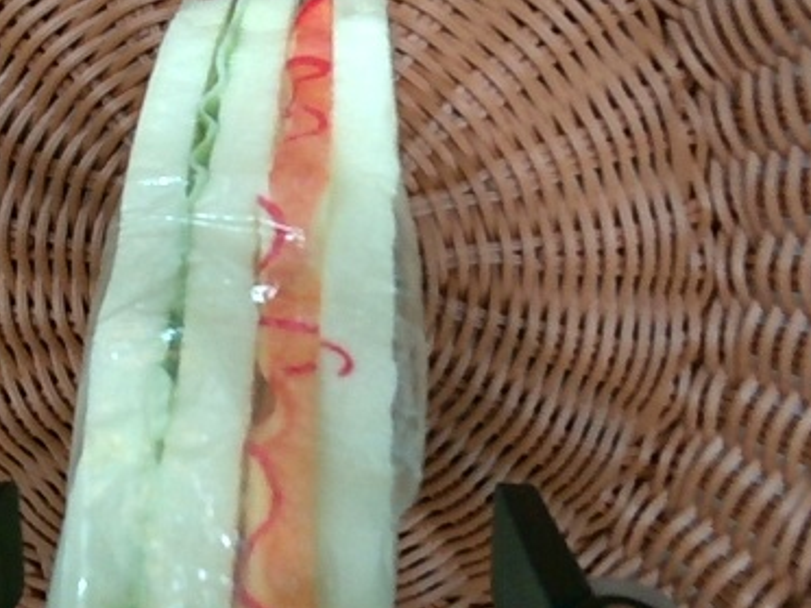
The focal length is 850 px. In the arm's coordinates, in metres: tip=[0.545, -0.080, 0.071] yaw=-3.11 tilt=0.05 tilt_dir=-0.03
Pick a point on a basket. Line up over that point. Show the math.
Basket: pixel (670, 134)
Spot straight below the gripper: (263, 502)
Error right in the image ≈ 0.093 m
Error up in the image ≈ 0.067 m
Image right, in the arm's axes = (cos(yaw), sin(yaw)) = (cos(-3.11), sin(-3.11)) = (-1.000, -0.032)
Image up, in the arm's axes = (-sin(yaw), cos(yaw)) = (0.032, -1.000)
Move = error right × image right + error up × image up = 0.093 × (-1.000, -0.032) + 0.067 × (0.032, -1.000) = (-0.091, -0.070) m
New position = tip + move = (0.545, -0.080) + (-0.091, -0.070) = (0.454, -0.150) m
Length of the move = √((-0.091)² + (-0.070)²) = 0.115 m
Lined up already (within 0.02 m)? 0.115 ≥ 0.02, so no
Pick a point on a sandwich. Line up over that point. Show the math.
Sandwich: pixel (256, 395)
Spot straight below the gripper: (263, 502)
Error right in the image ≈ 0.004 m
Error up in the image ≈ 0.032 m
Image right, in the arm's axes = (cos(yaw), sin(yaw)) = (cos(-3.11), sin(-3.11)) = (-1.000, -0.032)
Image up, in the arm's axes = (-sin(yaw), cos(yaw)) = (0.032, -1.000)
Move = error right × image right + error up × image up = 0.004 × (-1.000, -0.032) + 0.032 × (0.032, -1.000) = (-0.003, -0.032) m
New position = tip + move = (0.545, -0.080) + (-0.003, -0.032) = (0.542, -0.112) m
Length of the move = √((-0.003)² + (-0.032)²) = 0.032 m
Lined up already (within 0.02 m)? 0.032 ≥ 0.02, so no
